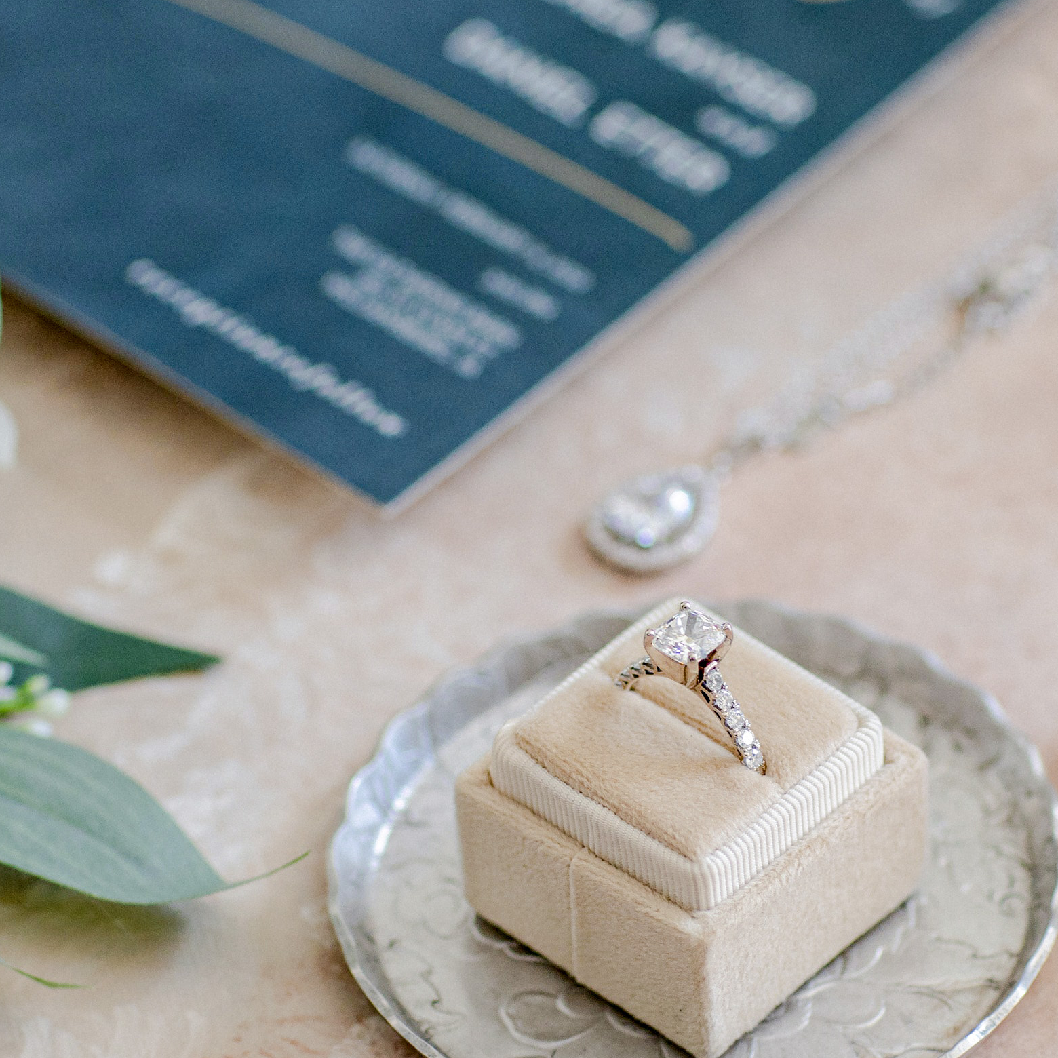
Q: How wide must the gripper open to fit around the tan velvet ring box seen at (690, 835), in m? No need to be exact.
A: 0.05 meters
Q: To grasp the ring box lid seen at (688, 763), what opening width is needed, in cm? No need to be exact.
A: 3 centimeters
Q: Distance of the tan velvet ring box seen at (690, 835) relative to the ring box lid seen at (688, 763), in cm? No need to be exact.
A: 1 centimeter
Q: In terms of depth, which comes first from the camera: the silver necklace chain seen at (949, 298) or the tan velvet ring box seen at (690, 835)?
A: the tan velvet ring box
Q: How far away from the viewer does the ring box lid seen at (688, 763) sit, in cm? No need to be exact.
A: 37 centimeters
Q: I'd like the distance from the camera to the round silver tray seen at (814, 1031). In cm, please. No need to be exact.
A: 38 centimeters
